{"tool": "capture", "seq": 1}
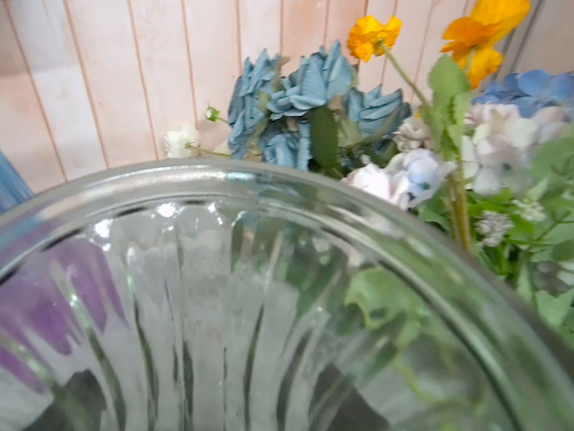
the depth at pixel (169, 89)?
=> Approximately 0.462 m.
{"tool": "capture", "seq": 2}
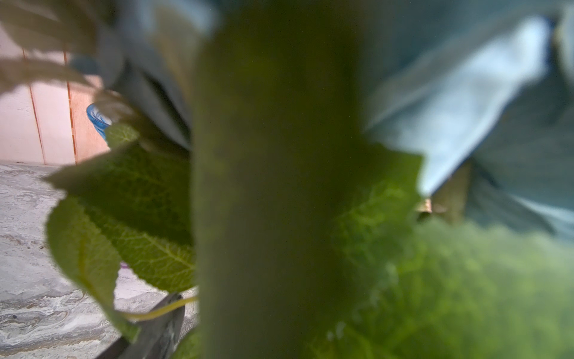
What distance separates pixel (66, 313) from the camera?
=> Approximately 0.251 m.
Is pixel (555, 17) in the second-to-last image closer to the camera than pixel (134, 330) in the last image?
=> No.
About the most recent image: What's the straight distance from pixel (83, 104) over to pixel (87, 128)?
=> Approximately 0.049 m.
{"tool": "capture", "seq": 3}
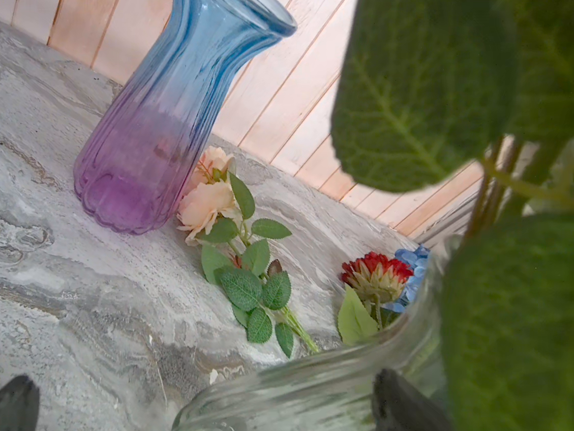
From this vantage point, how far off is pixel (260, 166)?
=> Approximately 0.602 m.
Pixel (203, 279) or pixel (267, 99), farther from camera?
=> Pixel (267, 99).
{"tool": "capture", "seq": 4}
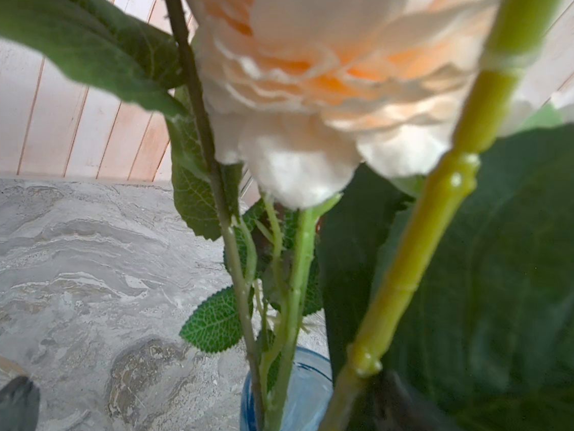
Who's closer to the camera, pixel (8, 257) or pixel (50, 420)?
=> Pixel (50, 420).
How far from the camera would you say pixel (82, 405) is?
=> Approximately 0.304 m.
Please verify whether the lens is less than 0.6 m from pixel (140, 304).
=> Yes.
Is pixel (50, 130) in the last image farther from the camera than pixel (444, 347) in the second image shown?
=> Yes.
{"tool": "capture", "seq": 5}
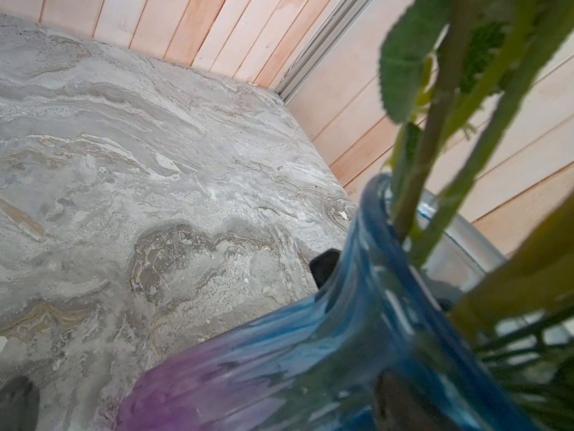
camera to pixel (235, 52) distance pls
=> Approximately 0.679 m.
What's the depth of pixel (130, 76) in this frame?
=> Approximately 0.441 m.
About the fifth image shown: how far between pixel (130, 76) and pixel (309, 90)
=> Approximately 0.489 m.
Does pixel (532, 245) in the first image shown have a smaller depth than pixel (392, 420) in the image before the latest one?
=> No.
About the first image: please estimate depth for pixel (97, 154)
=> Approximately 0.457 m.
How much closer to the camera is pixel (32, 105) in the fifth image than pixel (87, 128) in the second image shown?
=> 0.148 m.
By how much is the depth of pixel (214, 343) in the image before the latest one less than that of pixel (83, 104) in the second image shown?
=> 0.288 m.
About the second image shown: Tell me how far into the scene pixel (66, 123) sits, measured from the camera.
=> Approximately 0.424 m.
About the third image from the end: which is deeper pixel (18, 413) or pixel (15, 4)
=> Pixel (15, 4).
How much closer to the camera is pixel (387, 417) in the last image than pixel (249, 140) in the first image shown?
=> 0.204 m.
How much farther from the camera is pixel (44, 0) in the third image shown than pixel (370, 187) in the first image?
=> 0.147 m.
